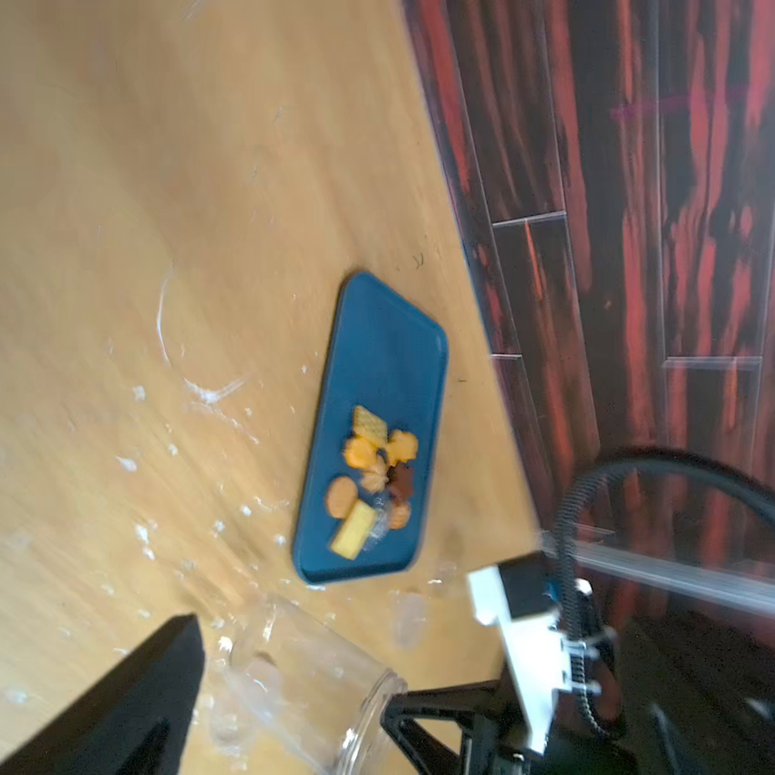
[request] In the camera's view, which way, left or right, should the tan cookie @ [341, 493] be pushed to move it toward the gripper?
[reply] right
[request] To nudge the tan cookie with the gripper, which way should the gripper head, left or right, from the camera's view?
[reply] left
